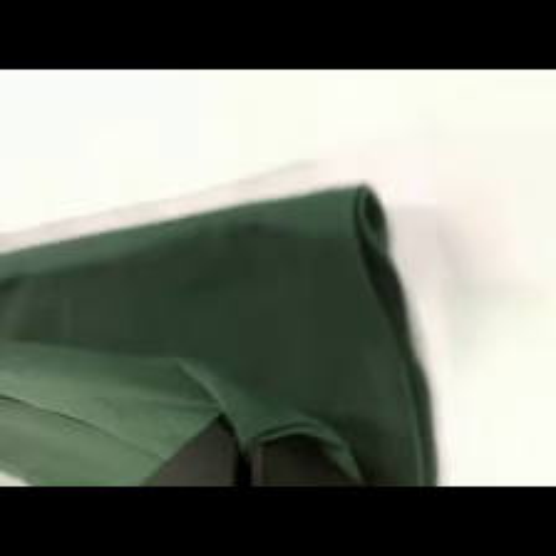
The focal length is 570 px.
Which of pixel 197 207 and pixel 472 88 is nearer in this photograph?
pixel 472 88

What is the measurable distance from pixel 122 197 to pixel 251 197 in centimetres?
7.9

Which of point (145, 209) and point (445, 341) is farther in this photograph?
point (145, 209)

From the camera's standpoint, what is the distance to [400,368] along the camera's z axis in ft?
0.628

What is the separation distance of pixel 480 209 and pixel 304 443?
0.272 feet

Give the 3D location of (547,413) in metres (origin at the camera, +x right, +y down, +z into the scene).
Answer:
(0.089, 0.030, 0.167)

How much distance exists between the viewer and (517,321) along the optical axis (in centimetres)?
16.4

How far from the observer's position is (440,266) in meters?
0.175

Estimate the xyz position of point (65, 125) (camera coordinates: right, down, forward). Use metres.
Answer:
(-0.086, -0.090, 0.278)

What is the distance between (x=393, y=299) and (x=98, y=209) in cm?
16.1

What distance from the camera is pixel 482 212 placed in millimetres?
162

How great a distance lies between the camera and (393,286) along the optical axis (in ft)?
0.613

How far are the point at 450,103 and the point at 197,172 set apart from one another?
105 mm

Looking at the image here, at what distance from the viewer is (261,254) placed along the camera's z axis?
21.1cm

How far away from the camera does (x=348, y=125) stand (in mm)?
181

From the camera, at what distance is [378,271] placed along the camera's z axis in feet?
0.619

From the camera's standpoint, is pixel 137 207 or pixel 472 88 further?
pixel 137 207

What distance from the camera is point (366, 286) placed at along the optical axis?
19.1 cm

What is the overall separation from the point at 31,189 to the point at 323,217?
0.634 feet

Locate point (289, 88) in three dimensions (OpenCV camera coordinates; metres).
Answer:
(0.016, -0.074, 0.191)

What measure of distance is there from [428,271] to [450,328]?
19 millimetres
